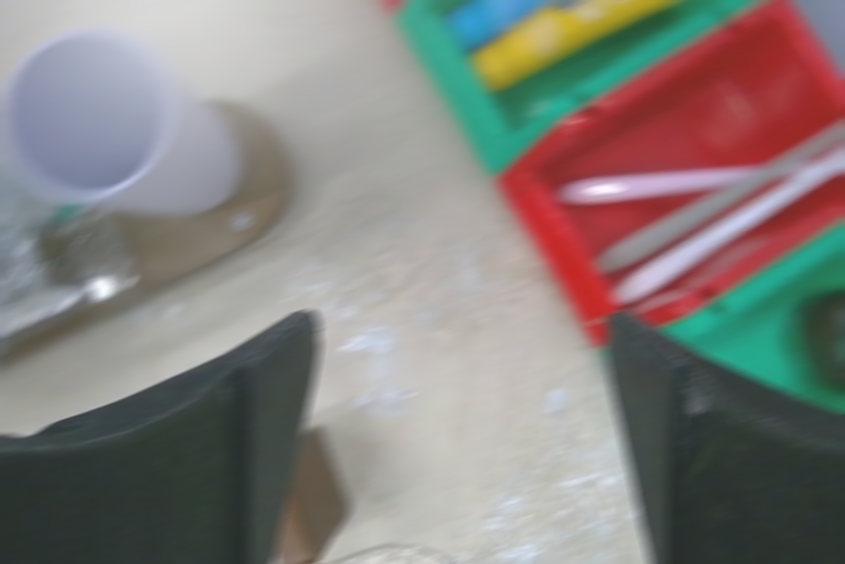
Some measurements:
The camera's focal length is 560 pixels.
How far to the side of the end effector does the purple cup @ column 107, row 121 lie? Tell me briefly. 7.4in to the left or so.
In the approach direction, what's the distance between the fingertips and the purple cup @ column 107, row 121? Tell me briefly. 6.3in more.
